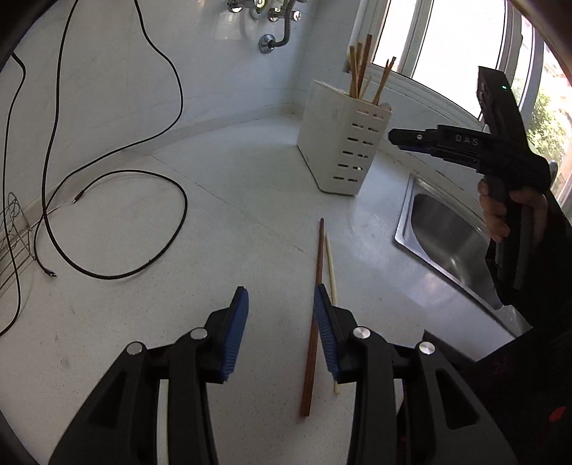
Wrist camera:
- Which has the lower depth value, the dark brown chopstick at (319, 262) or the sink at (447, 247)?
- the dark brown chopstick
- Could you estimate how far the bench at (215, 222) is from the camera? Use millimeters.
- roughly 277 millimeters
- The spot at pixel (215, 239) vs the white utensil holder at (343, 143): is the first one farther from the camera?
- nope
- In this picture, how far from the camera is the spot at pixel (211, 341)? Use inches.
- roughly 2.9 inches
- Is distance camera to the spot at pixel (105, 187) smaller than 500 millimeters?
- yep
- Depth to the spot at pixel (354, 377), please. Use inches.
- roughly 2.5 inches
